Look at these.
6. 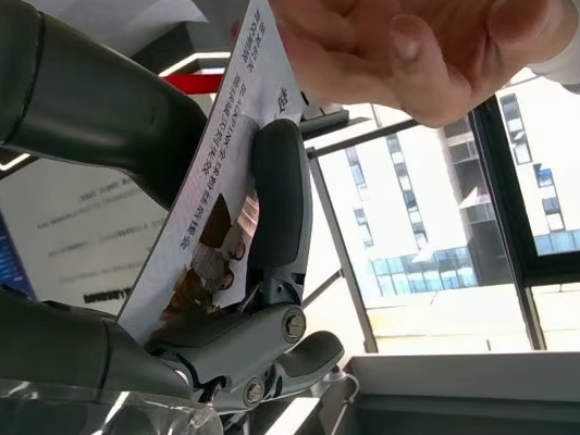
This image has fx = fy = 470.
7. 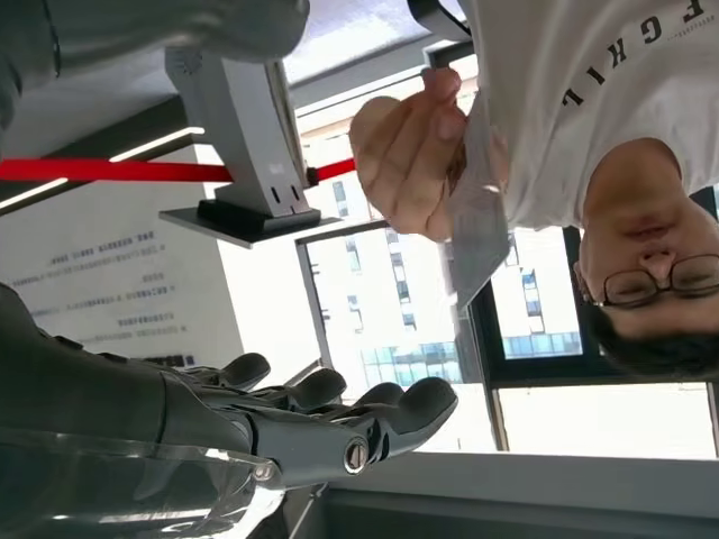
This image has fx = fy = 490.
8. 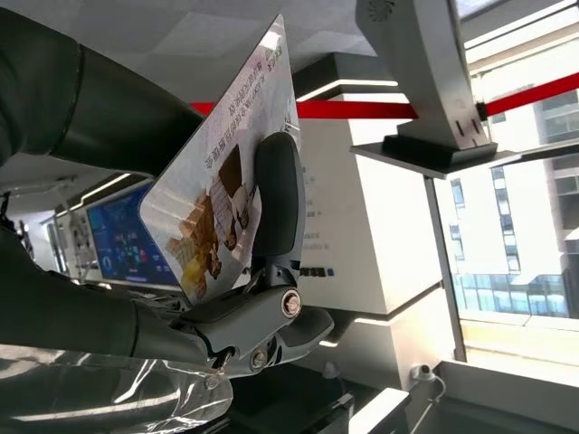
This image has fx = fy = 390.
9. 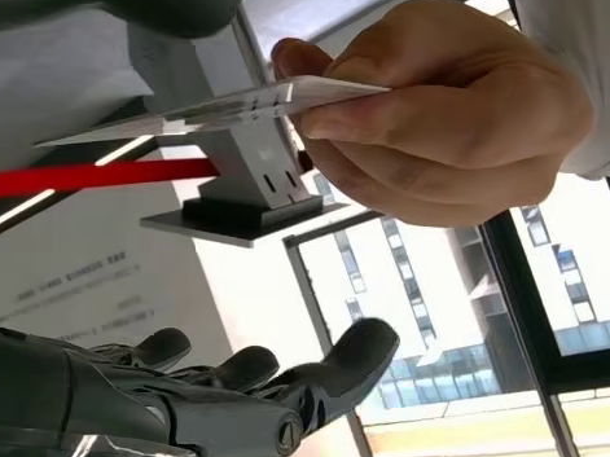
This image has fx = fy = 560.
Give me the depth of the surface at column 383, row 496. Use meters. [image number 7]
3.97
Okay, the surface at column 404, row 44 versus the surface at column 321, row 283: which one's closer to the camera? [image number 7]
surface at column 404, row 44
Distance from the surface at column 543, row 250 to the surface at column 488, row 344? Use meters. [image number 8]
1.15
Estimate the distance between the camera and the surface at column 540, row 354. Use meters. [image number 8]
3.87
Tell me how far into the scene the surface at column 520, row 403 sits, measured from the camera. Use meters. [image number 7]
4.12
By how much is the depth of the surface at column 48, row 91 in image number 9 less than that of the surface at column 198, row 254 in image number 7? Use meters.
0.69
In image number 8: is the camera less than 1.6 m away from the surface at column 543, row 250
No.
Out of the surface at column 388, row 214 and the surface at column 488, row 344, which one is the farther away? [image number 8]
surface at column 488, row 344
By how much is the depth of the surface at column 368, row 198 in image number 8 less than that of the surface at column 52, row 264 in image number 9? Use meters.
0.58
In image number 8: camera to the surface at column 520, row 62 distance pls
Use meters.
3.69
